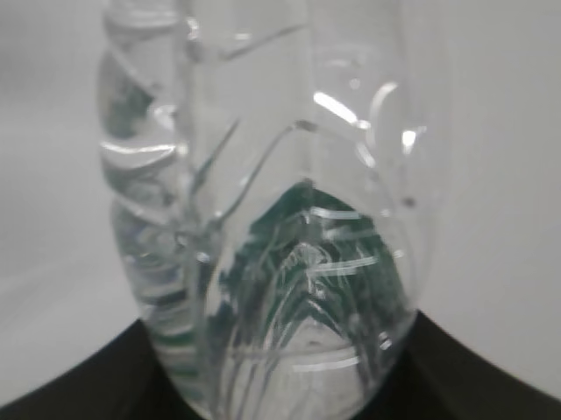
[INFO] the surface at x=84, y=287 vs the surface at x=32, y=402 closest: The surface at x=32, y=402.
[INFO] the surface at x=67, y=296 vs the surface at x=27, y=31 closest: The surface at x=27, y=31.
[INFO] spatial distance the surface at x=66, y=101 to the surface at x=52, y=202: 55 mm.
[INFO] the surface at x=75, y=305 distance to camera: 253 mm.
[INFO] d(the surface at x=75, y=305, the surface at x=67, y=296): 10 mm.
[INFO] lens-to-surface at x=66, y=101 distance: 232 mm.
